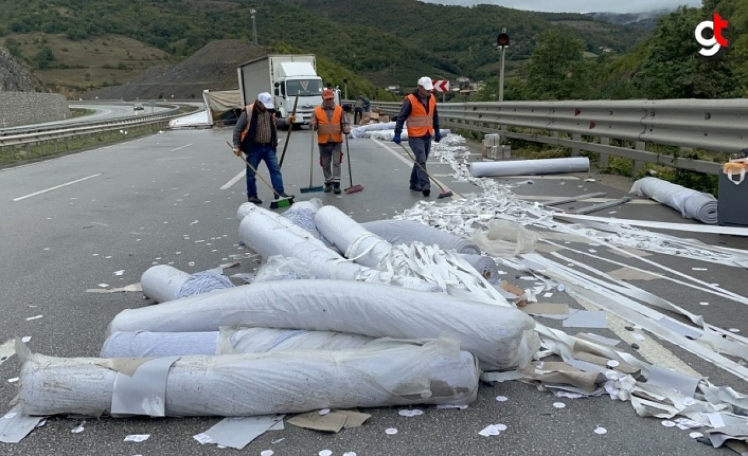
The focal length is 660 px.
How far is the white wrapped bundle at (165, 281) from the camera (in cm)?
489.1
